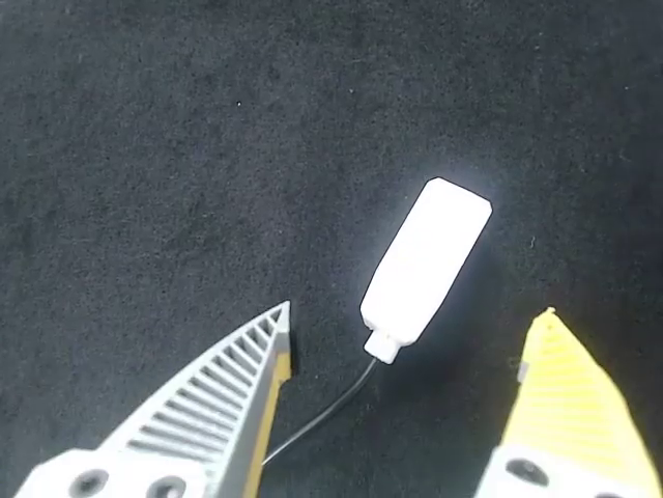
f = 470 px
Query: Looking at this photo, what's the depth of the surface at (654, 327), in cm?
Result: I'd estimate 15.0 cm.
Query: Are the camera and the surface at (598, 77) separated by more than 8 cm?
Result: Yes.
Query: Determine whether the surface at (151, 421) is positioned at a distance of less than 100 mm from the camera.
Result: Yes.
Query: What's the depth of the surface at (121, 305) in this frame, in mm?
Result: Approximately 177 mm.
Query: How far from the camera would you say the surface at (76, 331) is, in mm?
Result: I'd say 177 mm.
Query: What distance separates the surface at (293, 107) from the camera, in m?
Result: 0.184 m from the camera.
